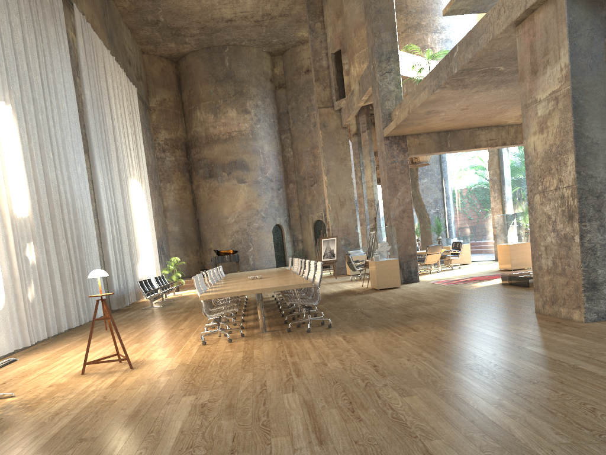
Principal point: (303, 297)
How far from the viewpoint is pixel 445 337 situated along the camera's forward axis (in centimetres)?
626

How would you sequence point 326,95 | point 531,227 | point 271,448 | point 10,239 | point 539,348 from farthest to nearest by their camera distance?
point 326,95, point 10,239, point 531,227, point 539,348, point 271,448

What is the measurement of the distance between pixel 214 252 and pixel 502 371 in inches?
932

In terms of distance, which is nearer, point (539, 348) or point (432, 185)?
point (539, 348)

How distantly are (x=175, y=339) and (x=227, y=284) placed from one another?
146 centimetres

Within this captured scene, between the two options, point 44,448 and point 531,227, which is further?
point 531,227

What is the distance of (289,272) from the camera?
37.5 feet

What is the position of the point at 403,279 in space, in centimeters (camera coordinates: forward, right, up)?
(1384, 267, 48)

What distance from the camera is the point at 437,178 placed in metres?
20.2

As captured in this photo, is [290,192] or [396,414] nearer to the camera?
[396,414]

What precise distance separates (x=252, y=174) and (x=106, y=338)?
18.3 meters

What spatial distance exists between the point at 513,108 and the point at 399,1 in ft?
21.8

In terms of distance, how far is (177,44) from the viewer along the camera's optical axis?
82.1ft

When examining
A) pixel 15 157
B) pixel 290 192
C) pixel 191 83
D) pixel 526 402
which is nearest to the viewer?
pixel 526 402

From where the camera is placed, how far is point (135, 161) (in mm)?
20012

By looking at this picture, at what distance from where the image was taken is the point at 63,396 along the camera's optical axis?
5.47m

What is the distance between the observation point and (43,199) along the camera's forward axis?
35.1 ft

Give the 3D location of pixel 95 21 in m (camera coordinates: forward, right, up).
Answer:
(17.26, -6.88, 9.16)

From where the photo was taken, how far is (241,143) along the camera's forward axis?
1033 inches

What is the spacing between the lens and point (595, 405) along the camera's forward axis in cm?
350

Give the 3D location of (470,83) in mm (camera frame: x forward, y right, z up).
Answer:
(9354, 3007, 3857)

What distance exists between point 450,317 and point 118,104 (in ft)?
50.9

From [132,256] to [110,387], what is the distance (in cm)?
1275
